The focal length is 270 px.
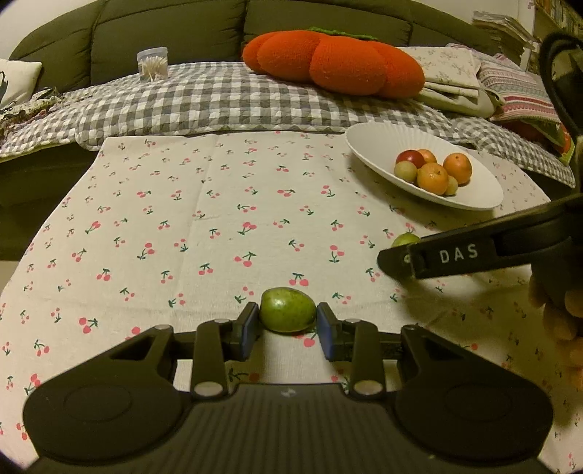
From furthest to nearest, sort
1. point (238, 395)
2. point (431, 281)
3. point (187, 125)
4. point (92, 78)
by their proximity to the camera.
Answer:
point (92, 78) → point (187, 125) → point (431, 281) → point (238, 395)

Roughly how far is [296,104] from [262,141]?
3.47 inches

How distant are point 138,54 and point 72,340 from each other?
1.879ft

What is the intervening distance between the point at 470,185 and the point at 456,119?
40.0 cm

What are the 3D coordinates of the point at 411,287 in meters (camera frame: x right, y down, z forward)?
(0.093, 0.031, 0.186)

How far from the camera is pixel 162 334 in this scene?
0.284ft

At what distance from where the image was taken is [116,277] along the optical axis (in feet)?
0.573

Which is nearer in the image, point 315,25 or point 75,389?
point 75,389

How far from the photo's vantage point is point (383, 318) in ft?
0.551

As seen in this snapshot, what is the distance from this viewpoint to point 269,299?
0.146m

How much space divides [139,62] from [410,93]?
0.553 meters

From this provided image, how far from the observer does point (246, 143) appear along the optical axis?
1.151 ft

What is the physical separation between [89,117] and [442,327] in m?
0.544

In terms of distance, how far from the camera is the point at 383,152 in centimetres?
32.6

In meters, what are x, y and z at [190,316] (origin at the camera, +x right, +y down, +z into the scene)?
(-0.062, 0.045, 0.161)

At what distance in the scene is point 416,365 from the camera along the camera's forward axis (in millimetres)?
68

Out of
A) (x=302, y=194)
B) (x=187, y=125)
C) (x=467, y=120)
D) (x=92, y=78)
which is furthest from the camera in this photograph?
(x=92, y=78)

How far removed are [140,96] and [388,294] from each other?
45.0 cm

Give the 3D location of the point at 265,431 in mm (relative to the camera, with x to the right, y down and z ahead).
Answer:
(-5, 38, 46)

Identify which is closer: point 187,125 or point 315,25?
point 187,125

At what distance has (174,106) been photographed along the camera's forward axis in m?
0.346

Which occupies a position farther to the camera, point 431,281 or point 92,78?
point 92,78

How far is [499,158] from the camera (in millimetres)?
400
